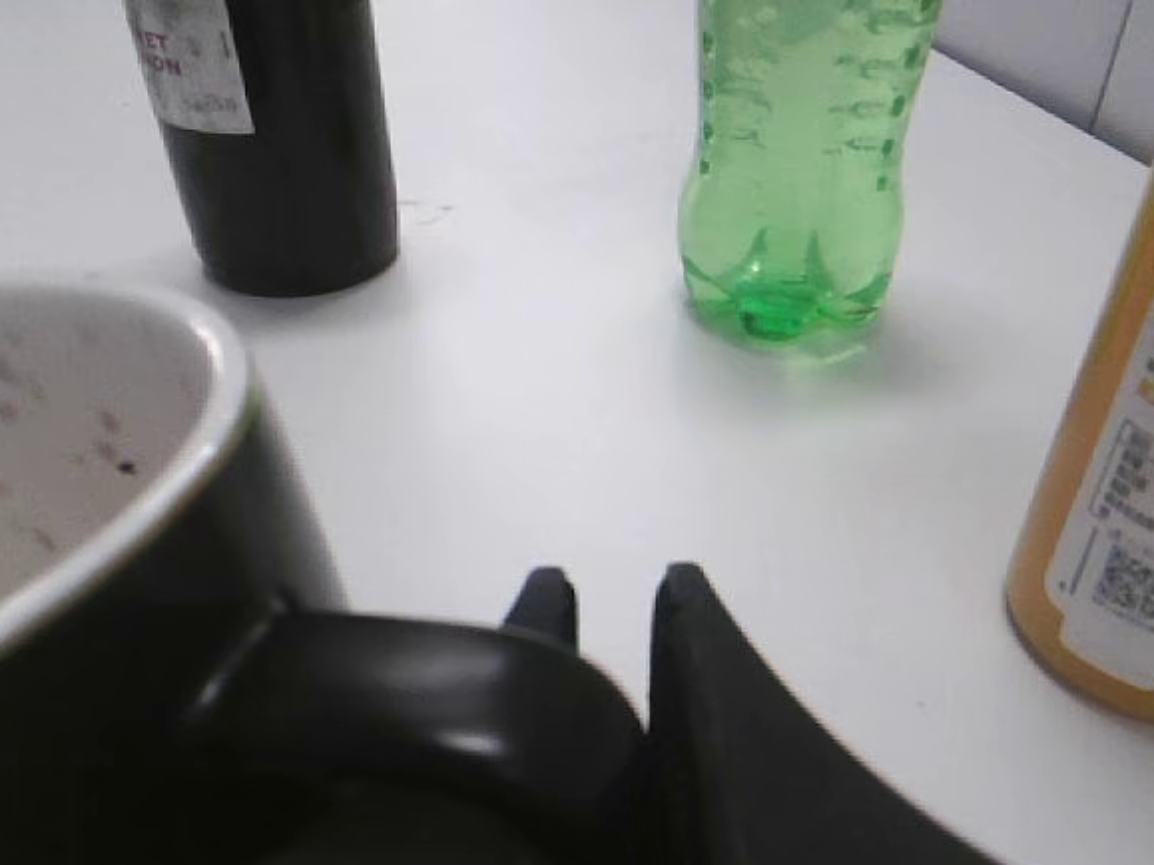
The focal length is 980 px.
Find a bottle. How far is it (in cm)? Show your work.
Location: (268, 100)
Endpoints: (168, 154), (384, 124)
Size in pixels = √((384 − 168)² + (154 − 124)²) = 218 px
Physical size ≈ 5.9 cm
Distance = focal length × physical size / size in pixels = 980 × 5.9 / 218 = 26.5 cm
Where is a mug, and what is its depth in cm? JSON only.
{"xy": [280, 712], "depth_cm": 7.2}
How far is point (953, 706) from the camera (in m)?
0.168
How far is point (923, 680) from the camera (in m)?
0.173
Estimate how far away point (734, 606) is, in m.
0.188
